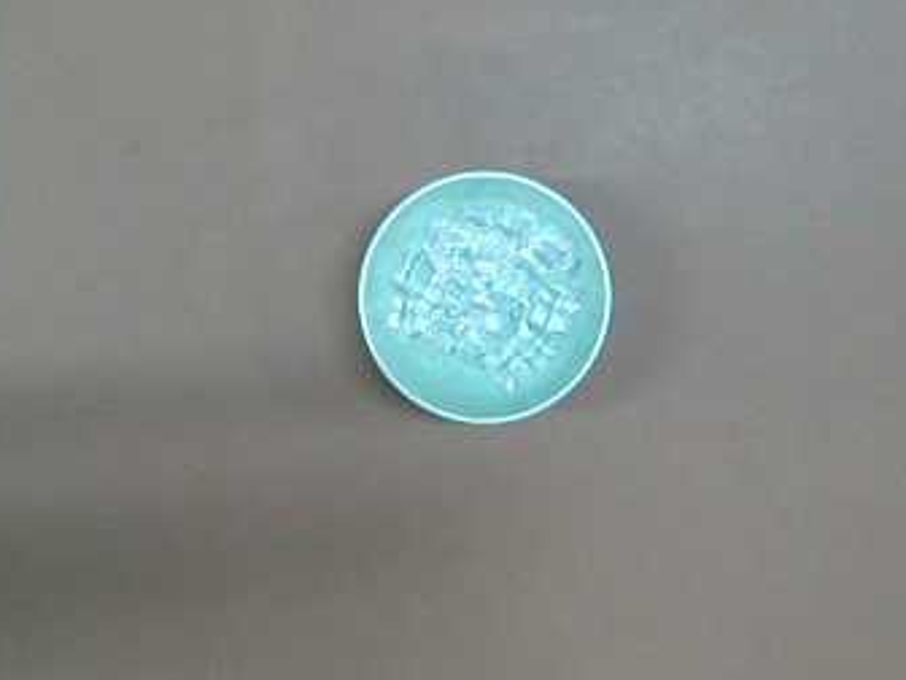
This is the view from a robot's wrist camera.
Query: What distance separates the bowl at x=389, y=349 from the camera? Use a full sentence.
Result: The camera sees the bowl at x=389, y=349 at a depth of 22.7 in.
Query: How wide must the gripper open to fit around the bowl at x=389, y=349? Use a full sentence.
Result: To fit around the bowl at x=389, y=349, the fingers should spread 5.4 in.
